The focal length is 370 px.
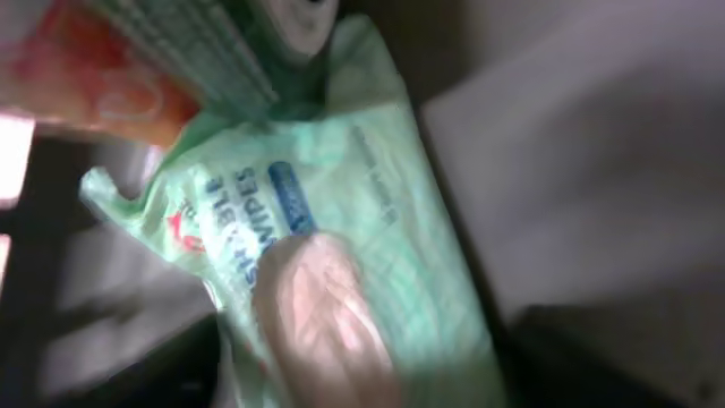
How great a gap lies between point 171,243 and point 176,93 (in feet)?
0.103

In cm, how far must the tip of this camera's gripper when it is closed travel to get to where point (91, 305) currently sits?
8.6

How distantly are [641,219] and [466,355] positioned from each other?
55mm

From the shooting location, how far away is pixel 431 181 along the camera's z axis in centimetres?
8.5

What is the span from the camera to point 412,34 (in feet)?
0.303

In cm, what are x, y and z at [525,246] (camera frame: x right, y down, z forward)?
(4.1, 1.1, 9.4)

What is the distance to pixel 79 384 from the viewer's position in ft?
0.383

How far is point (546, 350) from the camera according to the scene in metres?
0.076

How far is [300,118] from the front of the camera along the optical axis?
78 millimetres

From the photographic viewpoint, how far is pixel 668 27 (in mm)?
85

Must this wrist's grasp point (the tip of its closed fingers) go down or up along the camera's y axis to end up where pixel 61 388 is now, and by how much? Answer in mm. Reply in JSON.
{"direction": "down", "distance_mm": 25}

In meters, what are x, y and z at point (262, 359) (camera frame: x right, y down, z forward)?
(-0.020, 0.030, 0.071)

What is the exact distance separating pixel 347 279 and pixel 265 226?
0.064 ft

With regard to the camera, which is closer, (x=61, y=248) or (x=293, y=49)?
(x=293, y=49)

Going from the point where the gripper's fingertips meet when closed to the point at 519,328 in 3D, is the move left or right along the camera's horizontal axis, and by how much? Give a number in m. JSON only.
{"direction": "right", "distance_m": 0.039}

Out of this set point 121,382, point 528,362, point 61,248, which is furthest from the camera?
point 61,248

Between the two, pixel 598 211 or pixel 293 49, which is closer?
pixel 293 49

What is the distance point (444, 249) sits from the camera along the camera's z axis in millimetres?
83

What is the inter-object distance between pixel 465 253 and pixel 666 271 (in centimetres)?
4.9

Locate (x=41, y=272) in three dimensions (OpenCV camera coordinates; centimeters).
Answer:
(-9.2, 1.9, 10.3)

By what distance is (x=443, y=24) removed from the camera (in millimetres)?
91

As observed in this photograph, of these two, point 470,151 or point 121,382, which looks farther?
point 470,151

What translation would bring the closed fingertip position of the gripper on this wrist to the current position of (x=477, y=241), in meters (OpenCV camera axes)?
(0.030, -0.024, 0.000)

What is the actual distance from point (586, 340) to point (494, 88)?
6.8 centimetres

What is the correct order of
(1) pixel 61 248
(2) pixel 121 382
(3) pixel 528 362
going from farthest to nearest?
(1) pixel 61 248 → (3) pixel 528 362 → (2) pixel 121 382

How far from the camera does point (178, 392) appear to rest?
0.072 metres
